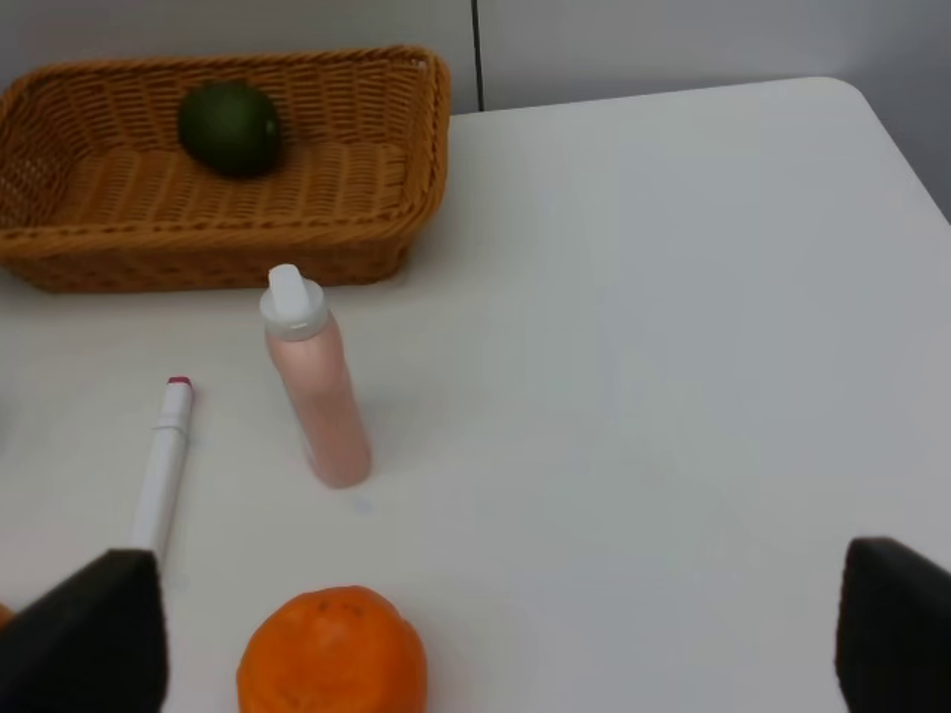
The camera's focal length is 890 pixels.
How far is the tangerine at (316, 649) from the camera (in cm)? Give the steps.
Physical size: about 6.9 cm
Edge pixels: (245, 649), (424, 649)
Size in the image = 424 - 245 = 179 px
Distance from the camera = focal length * physical size / size in the image = 890 * 6.9 / 179 = 34.3 cm
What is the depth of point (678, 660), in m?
0.382
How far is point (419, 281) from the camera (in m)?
0.551
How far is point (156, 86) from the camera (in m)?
0.633
